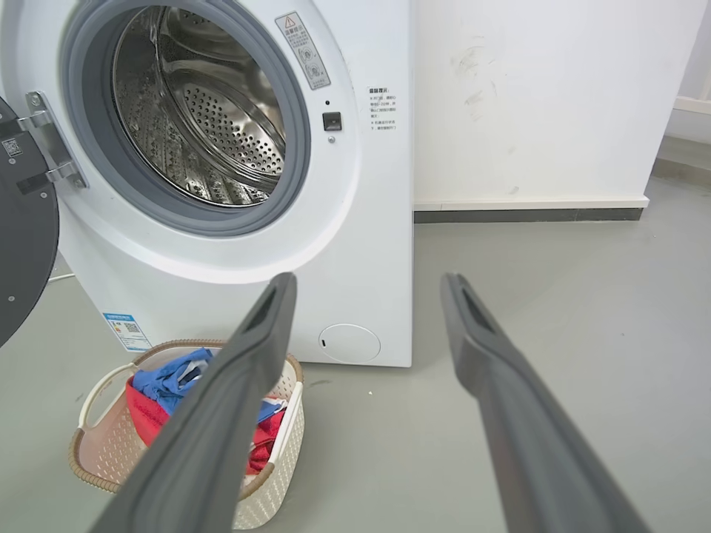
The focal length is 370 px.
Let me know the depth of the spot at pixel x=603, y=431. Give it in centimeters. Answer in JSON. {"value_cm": 59}
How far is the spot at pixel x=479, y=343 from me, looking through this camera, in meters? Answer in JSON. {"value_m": 0.09}
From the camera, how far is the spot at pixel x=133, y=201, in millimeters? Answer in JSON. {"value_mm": 569}
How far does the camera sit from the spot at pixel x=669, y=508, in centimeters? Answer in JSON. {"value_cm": 49}
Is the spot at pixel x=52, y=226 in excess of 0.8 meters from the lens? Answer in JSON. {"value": false}
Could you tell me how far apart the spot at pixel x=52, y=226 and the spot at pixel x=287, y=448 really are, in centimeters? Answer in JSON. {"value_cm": 47}
